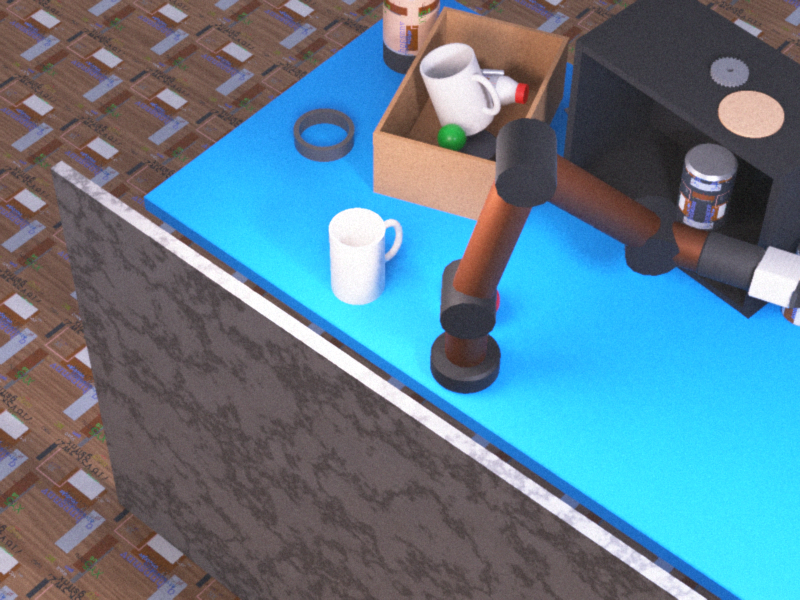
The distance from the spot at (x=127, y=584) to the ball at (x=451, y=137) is 0.94 meters.
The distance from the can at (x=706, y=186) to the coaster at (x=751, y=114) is 0.18 meters.
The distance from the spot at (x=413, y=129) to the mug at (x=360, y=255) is 0.37 meters.
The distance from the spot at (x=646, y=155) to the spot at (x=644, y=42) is 0.27 meters.
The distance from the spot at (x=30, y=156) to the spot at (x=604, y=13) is 1.29 meters.
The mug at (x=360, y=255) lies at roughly 2.34 meters from the camera.
